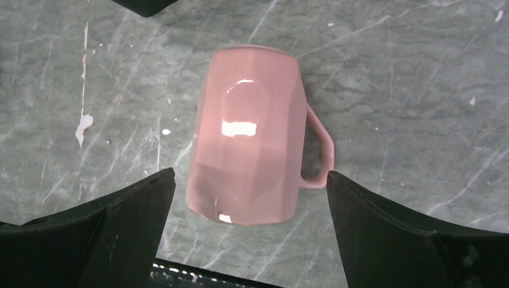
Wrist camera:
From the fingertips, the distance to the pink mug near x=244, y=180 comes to 1.0cm.
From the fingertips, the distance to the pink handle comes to 9.9cm.
